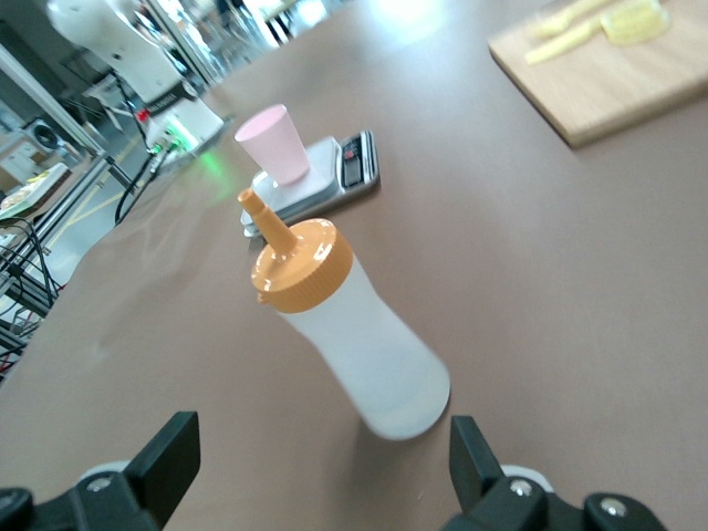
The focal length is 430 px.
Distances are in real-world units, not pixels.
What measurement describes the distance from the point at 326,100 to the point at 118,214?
0.586 meters

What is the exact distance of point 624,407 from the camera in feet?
0.813

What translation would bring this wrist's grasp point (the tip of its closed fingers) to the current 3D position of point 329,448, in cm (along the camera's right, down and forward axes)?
(-1.0, 7.7, 15.8)

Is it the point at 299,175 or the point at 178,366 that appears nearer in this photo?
the point at 178,366

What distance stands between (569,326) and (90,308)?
73.3cm

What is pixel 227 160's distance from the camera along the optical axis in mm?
913

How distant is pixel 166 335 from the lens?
54.2 cm

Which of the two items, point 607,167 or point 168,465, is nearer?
point 168,465

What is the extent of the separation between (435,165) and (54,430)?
1.846 ft

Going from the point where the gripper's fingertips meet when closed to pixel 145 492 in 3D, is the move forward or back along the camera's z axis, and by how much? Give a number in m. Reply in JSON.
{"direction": "back", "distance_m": 0.051}

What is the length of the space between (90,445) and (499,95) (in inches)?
25.50

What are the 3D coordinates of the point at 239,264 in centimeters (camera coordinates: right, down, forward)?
(-15.9, -0.3, 57.9)

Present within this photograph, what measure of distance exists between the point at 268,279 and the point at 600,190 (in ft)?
1.013

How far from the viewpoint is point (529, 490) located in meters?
0.102

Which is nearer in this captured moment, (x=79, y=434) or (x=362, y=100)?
(x=79, y=434)

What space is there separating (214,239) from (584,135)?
1.716 feet

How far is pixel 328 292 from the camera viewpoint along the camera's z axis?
21.7 cm

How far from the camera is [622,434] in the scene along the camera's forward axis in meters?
0.239

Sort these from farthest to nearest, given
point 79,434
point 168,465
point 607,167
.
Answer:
point 79,434
point 607,167
point 168,465

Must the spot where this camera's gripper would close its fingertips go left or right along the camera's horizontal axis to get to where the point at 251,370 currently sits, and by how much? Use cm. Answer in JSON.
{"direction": "left", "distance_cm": 9.3}

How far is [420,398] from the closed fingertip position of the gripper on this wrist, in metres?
0.134

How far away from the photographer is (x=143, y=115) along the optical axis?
3.463 feet

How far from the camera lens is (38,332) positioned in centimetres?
74.9

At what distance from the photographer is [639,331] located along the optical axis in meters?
0.274

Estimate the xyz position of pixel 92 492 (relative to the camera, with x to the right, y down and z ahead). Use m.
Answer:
(-0.063, 0.054, 0.101)

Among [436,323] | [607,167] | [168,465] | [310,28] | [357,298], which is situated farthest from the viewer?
[310,28]

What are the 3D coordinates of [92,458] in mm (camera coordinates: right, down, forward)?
(-276, 200, 443)
